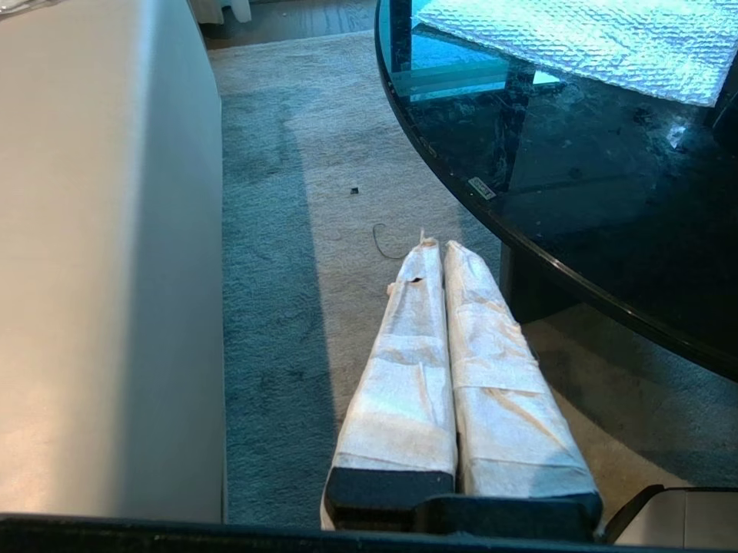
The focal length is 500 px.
which one closer to camera, the carpet at [300, 231] or pixel [540, 216]?
Pixel [540, 216].
Please tell me whether pixel [8, 130] or pixel [175, 160] is farther from the camera.
Pixel [175, 160].
Less than 23 cm from the camera: is that where pixel [48, 198] is? True or false?
False.
How far is it from the carpet at [300, 231] over to pixel [114, 22]?
46.3 cm.
Is pixel [131, 218] nearer to the camera than pixel [114, 22], or the other way round?
Pixel [131, 218].
